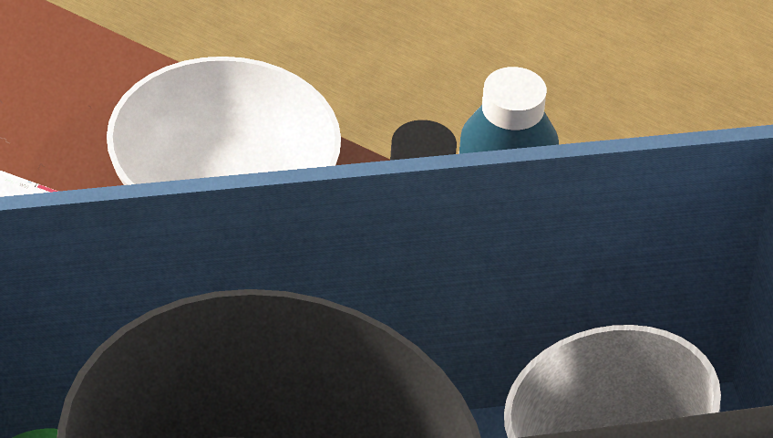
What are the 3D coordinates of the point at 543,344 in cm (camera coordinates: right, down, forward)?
(7.4, 5.9, 160.0)

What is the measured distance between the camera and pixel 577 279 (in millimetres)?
1571

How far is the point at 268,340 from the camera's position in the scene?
4.601 feet

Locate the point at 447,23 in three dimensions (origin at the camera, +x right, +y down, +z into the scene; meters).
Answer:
(0.050, -0.160, 2.773)

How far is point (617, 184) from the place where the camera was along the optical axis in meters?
1.53

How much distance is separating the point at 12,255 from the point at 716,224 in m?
0.32

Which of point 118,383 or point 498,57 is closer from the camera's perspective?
point 118,383

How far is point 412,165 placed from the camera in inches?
59.10

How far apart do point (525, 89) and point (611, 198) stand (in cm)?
10.7

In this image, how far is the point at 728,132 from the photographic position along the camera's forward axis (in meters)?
1.52

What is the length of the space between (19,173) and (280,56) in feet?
3.36

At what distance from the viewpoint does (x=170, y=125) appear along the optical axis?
5.700 ft

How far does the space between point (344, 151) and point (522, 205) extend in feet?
0.77

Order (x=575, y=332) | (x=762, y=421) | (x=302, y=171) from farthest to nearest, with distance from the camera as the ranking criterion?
(x=575, y=332) > (x=302, y=171) > (x=762, y=421)

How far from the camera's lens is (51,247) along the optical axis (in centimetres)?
149.2

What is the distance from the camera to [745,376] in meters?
1.62

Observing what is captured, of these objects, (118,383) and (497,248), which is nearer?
(118,383)
